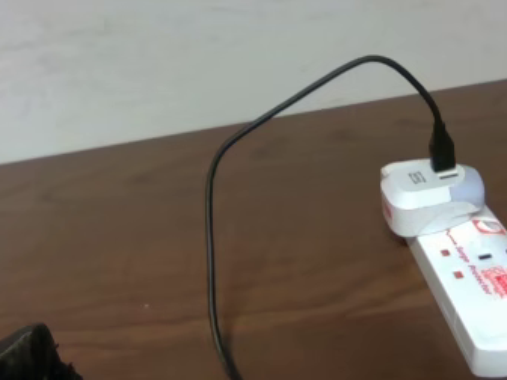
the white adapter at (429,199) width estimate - 2.7 inches.
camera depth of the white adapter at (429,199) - 13.0 inches.
